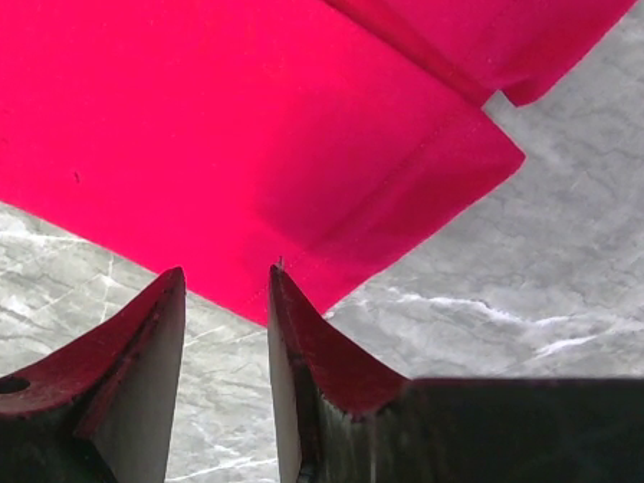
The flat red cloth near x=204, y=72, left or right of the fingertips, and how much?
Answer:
Left by 0.6 cm.
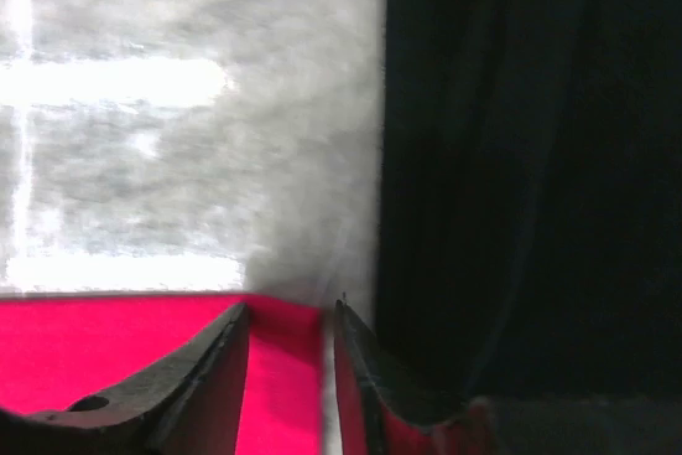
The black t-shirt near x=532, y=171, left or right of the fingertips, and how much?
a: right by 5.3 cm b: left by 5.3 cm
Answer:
a: right by 5.3 cm
